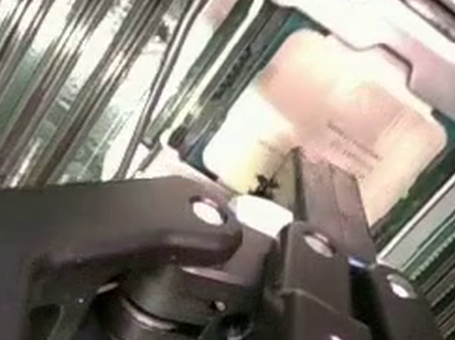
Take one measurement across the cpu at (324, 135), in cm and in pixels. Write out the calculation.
Actual size ≈ 4.3 cm
Edges: (256, 79), (401, 198)
Size in the image = √((401 − 256)² + (198 − 79)²) = 188 px
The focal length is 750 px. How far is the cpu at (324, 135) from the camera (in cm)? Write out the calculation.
Depth = focal length × actual size / size in the image = 750 × 4.3 / 188 = 17.2 cm
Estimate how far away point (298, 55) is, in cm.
15.4
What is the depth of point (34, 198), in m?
0.10
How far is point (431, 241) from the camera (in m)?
0.18
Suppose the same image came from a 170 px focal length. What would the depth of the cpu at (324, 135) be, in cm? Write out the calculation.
Depth = focal length × actual size / size in the image = 170 × 4.3 / 188 = 3.9 cm
